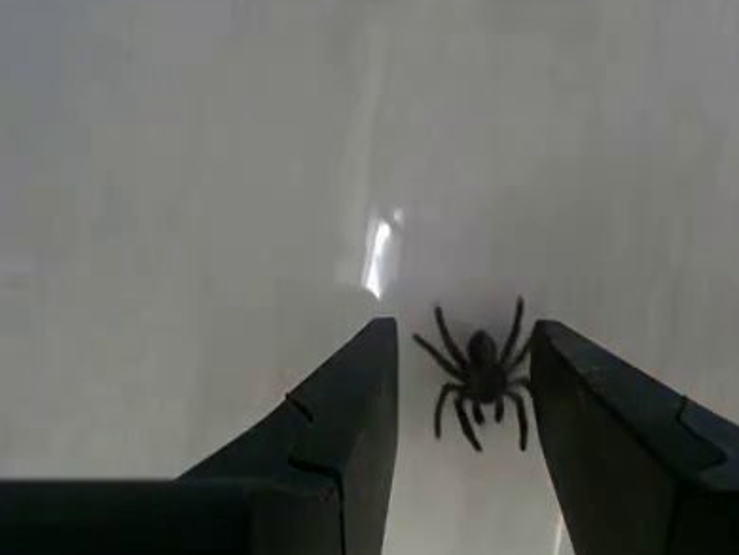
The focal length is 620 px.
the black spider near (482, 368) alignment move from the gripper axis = right: 4mm, down: 18mm
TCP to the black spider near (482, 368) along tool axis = 26mm
